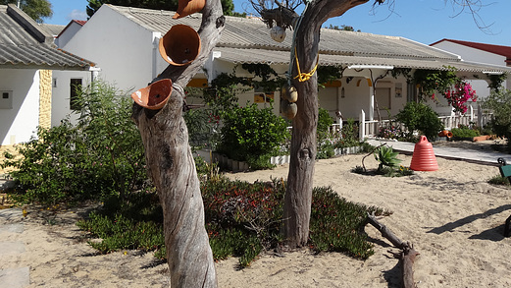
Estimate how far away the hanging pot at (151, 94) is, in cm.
236.5
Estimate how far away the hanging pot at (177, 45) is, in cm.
258.8
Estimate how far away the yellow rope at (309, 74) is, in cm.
480.1
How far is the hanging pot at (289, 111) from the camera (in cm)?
459.4
